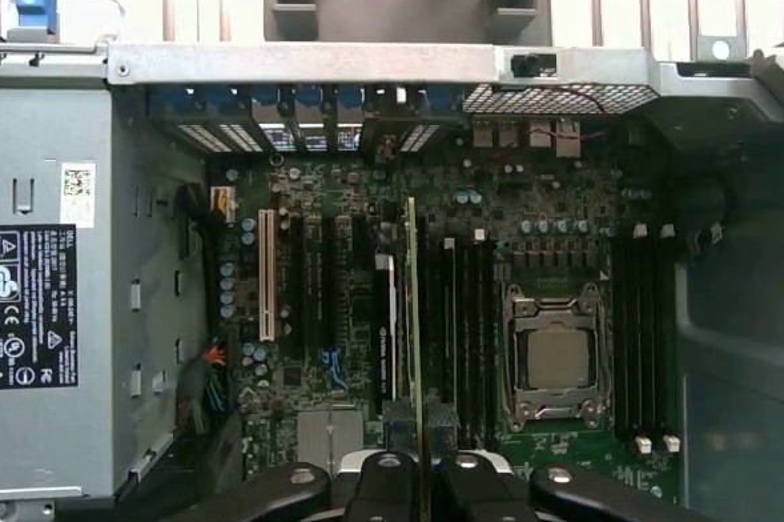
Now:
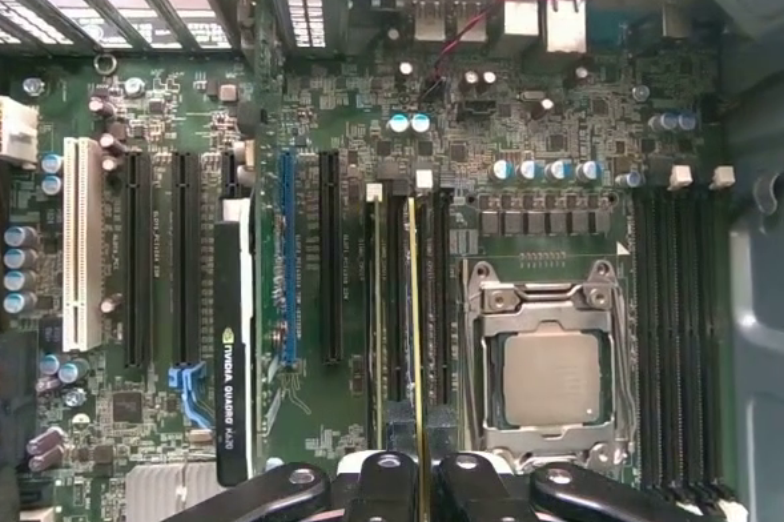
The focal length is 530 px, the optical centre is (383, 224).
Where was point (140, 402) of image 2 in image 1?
[300, 373]
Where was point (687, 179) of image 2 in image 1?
[644, 233]
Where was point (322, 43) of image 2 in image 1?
[417, 149]
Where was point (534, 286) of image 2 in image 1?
[547, 300]
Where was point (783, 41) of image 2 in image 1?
[700, 153]
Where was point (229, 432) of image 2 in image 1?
[383, 384]
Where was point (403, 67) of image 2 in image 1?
[466, 162]
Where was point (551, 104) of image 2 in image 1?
[558, 184]
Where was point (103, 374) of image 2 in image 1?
[276, 356]
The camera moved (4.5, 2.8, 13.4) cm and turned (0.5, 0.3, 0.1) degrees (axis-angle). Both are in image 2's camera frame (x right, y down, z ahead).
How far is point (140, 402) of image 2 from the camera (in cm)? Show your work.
Match in image 1: (300, 373)
Lens distortion: small
Without the rotation = (300, 373) rotated by (-0.5, -0.3, -0.1) degrees = (297, 378)
Shift in x = 297 - 140 = 157 px
Pixels from centre = 297 - 383 = -86 px
Depth = (focal length × move right - pixels from centre × move ahead) / shift = (530 × 4.5 - (-86) × 13.4) / 157 = (2385 - (-1152.4)) / 157 = 3537.4 / 157 = 22.5 cm
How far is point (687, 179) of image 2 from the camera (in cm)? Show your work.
Match in image 1: (644, 233)
Lens distortion: small
Without the rotation = (644, 233) rotated by (-0.5, -0.3, -0.1) degrees = (641, 237)
Shift in y = 237 - 179 = 58 px
Pixels from centre = 237 - 224 = 13 px
Depth = (focal length × move down - pixels from centre × move ahead) / shift = (530 × 2.8 - 13 × 13.4) / 58 = (1484 - 174.2) / 58 = 1309.8 / 58 = 22.6 cm
